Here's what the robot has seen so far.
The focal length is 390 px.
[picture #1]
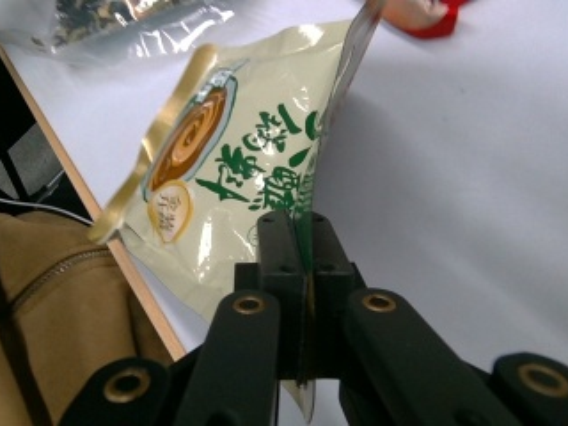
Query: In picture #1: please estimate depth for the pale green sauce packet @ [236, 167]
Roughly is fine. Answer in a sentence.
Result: The pale green sauce packet @ [236, 167] appears at a camera distance of 14 centimetres.
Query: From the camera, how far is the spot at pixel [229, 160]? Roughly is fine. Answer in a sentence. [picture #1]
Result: The spot at pixel [229, 160] is at a depth of 14 centimetres.
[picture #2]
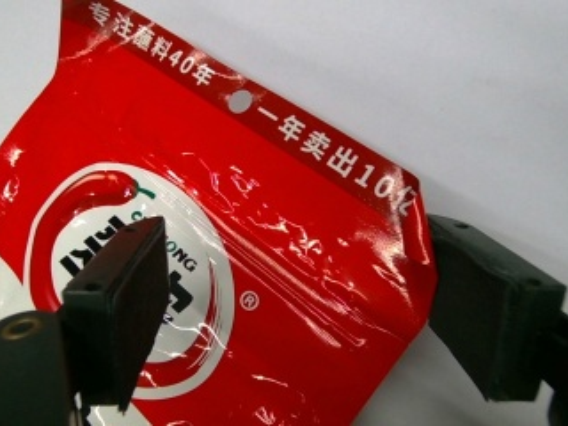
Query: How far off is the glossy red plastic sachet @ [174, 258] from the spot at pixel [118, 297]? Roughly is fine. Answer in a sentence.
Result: The actual distance between the spot at pixel [118, 297] and the glossy red plastic sachet @ [174, 258] is close to 5 centimetres.
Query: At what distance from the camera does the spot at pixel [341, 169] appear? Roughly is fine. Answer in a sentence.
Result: The distance between the lens and the spot at pixel [341, 169] is 11 centimetres.
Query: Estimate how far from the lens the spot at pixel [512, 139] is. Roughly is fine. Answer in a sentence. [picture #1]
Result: Relative to the camera, the spot at pixel [512, 139] sits at a depth of 14 centimetres.
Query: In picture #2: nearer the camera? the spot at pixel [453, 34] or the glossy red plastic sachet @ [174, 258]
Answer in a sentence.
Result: Comparing the spot at pixel [453, 34] and the glossy red plastic sachet @ [174, 258], the smaller distance from the camera belongs to the glossy red plastic sachet @ [174, 258].
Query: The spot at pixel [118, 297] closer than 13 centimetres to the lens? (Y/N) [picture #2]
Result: Y
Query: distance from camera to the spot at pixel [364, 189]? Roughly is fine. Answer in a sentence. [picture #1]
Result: The spot at pixel [364, 189] lies at roughly 16 centimetres from the camera.
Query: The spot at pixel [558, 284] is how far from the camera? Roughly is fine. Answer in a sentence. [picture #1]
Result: Looking through the camera, the spot at pixel [558, 284] is about 12 centimetres away.
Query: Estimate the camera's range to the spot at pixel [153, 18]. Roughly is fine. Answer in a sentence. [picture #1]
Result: The spot at pixel [153, 18] has a depth from the camera of 23 centimetres.
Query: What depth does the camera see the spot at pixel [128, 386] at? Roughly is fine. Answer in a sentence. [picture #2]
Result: Relative to the camera, the spot at pixel [128, 386] sits at a depth of 7 centimetres.
